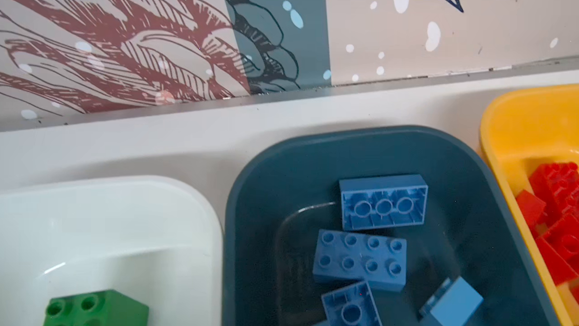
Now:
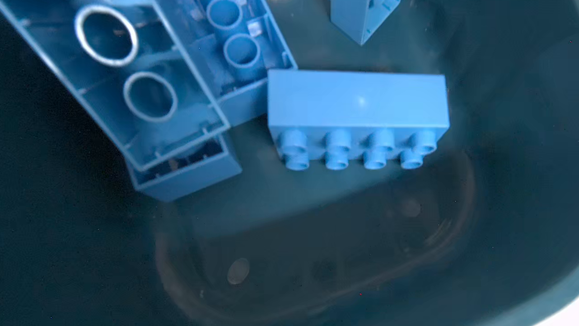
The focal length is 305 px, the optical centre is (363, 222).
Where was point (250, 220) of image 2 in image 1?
out of view
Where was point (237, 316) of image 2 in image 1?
out of view
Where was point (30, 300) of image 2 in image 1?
out of view
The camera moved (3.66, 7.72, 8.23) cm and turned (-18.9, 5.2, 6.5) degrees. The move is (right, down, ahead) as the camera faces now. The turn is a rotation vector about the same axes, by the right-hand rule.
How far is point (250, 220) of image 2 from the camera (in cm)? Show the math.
Same point in image 1: out of view, so can't triangulate
Depth by eye ≈ 12.5 cm
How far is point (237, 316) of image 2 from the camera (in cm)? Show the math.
Same point in image 1: out of view, so can't triangulate
Depth by eye ≈ 11.8 cm
